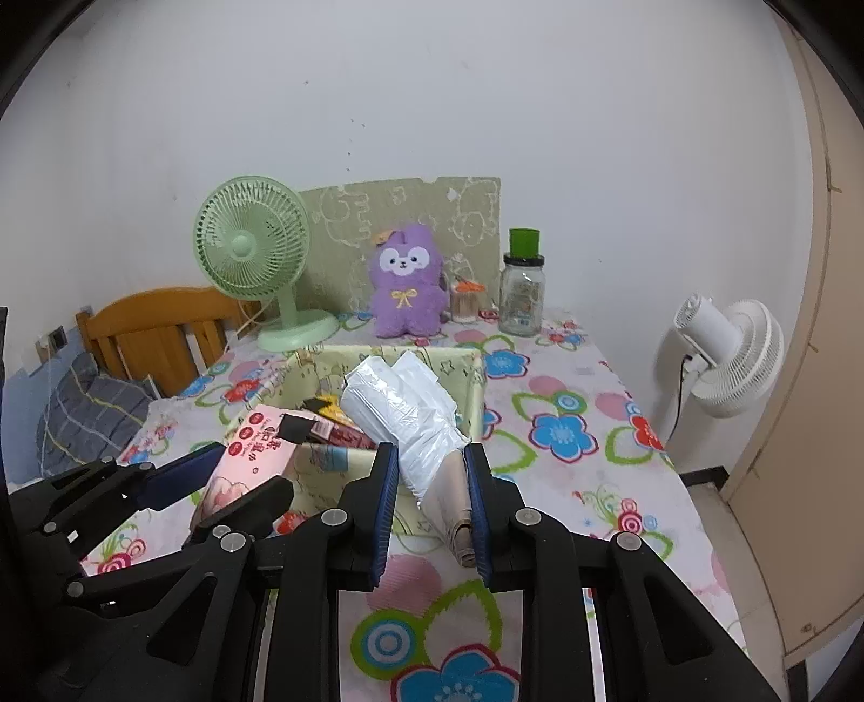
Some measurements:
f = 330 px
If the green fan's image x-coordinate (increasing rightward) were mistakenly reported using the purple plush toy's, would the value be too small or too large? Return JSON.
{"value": "too large"}

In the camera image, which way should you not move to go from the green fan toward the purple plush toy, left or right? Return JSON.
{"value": "left"}

